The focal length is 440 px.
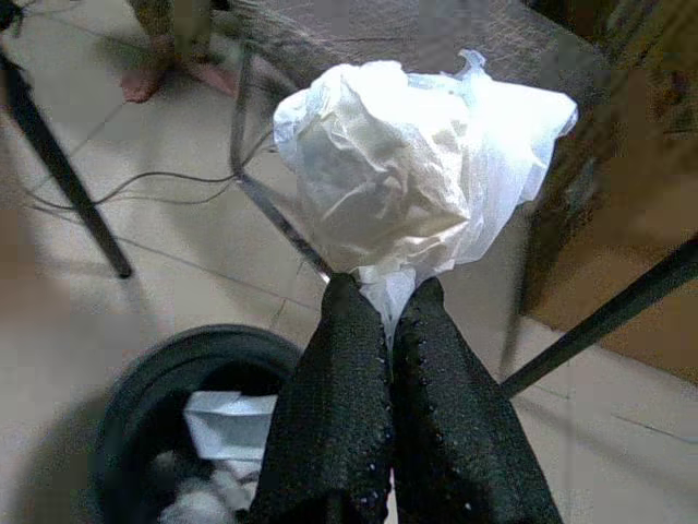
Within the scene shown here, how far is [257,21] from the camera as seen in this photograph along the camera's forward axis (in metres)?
0.555

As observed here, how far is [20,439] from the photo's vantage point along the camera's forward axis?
23.78 inches

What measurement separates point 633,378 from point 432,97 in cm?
90.4

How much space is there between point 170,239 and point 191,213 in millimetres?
68

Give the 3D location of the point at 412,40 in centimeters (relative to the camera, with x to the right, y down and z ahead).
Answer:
(7.7, -26.9, 54.8)

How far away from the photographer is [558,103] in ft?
0.343

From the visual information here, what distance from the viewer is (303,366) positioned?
2.68 inches

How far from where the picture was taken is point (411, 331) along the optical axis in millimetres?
75

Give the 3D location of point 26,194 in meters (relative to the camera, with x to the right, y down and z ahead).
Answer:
(-0.614, -0.119, 0.835)

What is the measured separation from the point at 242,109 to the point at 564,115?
73.8 centimetres

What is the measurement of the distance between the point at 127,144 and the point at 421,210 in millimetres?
986

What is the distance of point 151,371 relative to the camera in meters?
0.473

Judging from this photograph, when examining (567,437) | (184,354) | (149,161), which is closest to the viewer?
(184,354)

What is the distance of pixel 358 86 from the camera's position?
0.085m

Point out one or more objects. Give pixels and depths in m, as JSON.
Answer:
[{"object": "crumpled white plastic bag", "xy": [414, 163], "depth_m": 0.083}]

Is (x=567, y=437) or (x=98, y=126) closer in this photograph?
(x=567, y=437)

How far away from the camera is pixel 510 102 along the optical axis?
0.094 meters

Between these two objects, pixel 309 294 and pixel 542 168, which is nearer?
pixel 542 168
